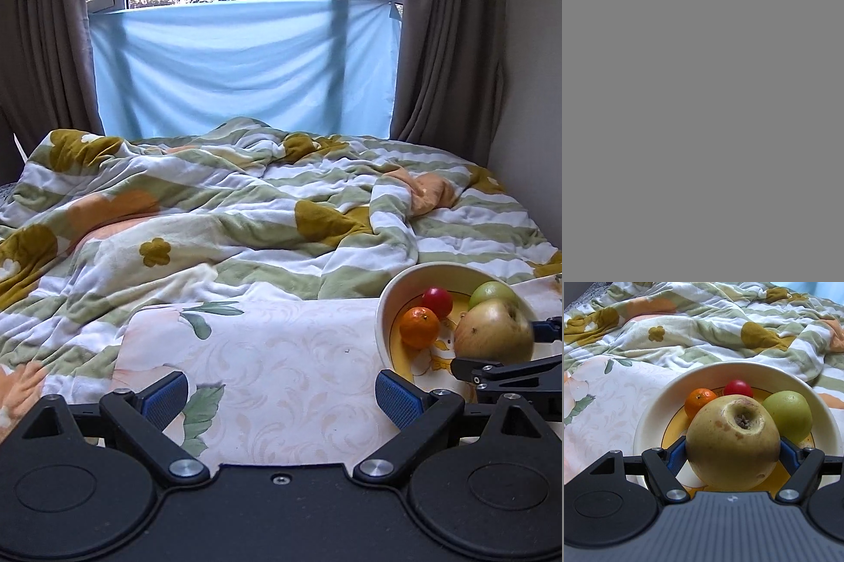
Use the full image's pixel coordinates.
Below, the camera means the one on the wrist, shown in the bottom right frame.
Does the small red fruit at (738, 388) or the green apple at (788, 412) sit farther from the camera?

The small red fruit.

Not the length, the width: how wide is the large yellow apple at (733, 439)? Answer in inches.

Around 2.3in.

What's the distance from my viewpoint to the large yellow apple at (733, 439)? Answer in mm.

Around 100mm.

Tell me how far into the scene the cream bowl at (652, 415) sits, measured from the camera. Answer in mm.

Around 182mm.

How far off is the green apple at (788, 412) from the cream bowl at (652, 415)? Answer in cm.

Around 13.1cm.

